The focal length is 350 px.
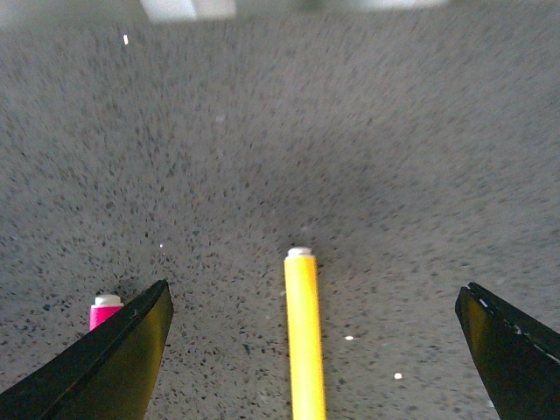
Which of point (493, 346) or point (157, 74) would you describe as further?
point (157, 74)

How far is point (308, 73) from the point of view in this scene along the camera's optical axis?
200 mm

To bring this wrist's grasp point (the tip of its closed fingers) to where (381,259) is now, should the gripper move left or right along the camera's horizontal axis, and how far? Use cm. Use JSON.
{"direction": "right", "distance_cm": 4.4}

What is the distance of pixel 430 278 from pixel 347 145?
8.1 cm

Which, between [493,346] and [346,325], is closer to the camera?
[493,346]

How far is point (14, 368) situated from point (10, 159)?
107 mm

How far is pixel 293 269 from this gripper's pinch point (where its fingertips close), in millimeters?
65

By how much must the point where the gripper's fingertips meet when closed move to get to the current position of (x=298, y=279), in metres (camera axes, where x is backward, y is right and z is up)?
(-0.062, 0.001, -0.008)

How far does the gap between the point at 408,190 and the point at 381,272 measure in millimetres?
47

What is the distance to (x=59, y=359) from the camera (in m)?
0.068

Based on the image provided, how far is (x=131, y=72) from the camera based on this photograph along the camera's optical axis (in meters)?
0.198

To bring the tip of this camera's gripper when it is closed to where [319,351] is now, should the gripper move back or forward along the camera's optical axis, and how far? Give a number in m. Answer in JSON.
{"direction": "forward", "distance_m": 0.058}

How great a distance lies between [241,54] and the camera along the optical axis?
202 millimetres

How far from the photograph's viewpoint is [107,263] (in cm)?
17.4

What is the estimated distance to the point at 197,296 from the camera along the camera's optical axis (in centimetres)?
17.1

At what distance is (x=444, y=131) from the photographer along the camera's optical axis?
0.635ft

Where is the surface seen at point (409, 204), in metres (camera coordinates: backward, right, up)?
(-0.184, 0.068, 0.005)

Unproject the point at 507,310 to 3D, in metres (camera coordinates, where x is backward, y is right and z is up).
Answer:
(-0.083, 0.054, -0.023)

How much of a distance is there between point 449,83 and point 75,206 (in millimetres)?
217

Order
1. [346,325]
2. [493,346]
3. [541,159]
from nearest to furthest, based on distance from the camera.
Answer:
1. [493,346]
2. [346,325]
3. [541,159]

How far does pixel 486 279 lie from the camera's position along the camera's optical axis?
175 millimetres

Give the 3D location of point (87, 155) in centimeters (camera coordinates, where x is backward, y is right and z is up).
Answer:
(-18.7, -10.4, 3.2)

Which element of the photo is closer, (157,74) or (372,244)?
(372,244)

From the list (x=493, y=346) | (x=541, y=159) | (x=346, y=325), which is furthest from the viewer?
(x=541, y=159)

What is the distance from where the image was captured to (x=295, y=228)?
0.179 m

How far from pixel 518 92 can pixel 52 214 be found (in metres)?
0.265

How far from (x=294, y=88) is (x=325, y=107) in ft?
0.069
